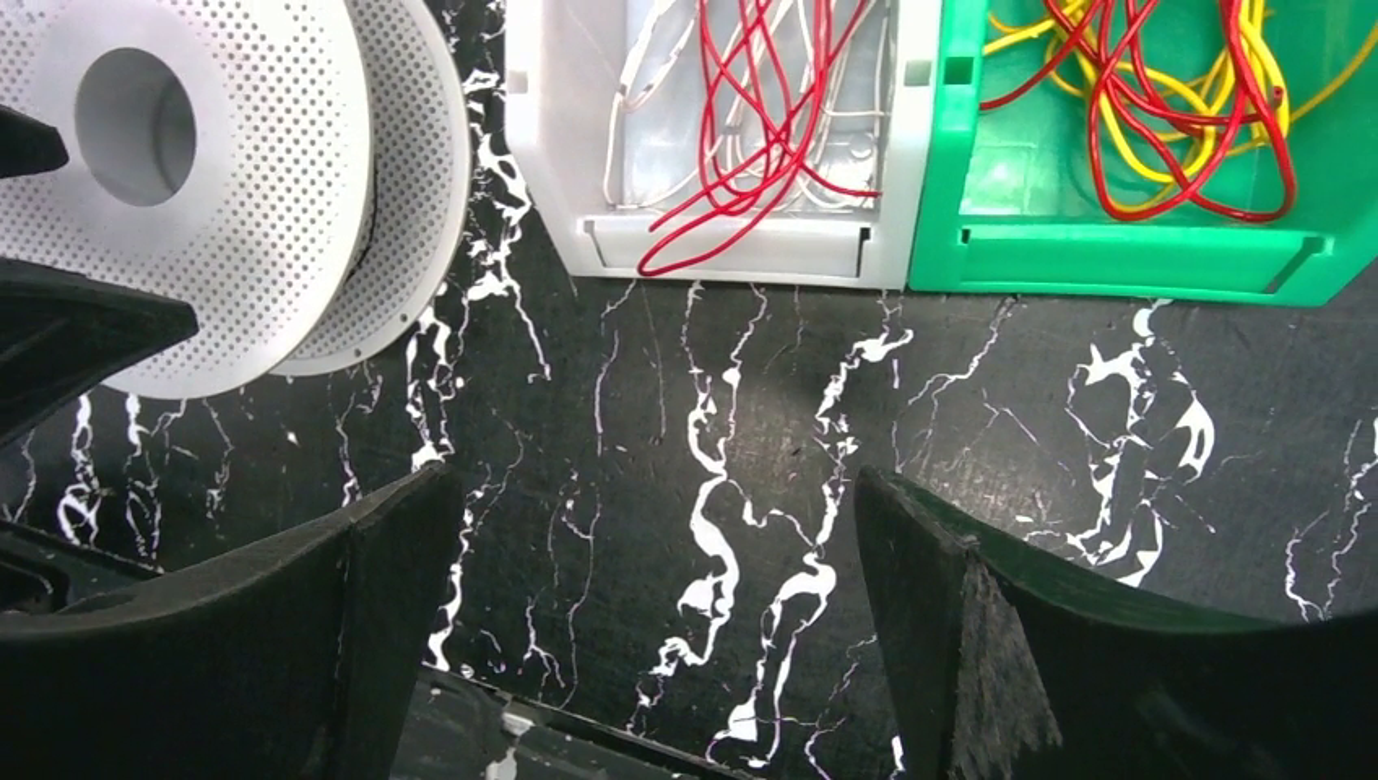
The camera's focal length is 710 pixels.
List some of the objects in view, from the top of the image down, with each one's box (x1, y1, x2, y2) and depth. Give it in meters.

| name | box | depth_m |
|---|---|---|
| green plastic bin | [910, 0, 1378, 306] | 0.244 |
| white perforated disc | [0, 0, 372, 398] | 0.245 |
| white perforated disc | [275, 0, 471, 375] | 0.297 |
| white plastic bin | [505, 0, 941, 289] | 0.242 |
| yellow cable | [983, 0, 1378, 208] | 0.224 |
| red cable | [639, 0, 879, 276] | 0.232 |
| red cable | [982, 0, 1297, 223] | 0.218 |

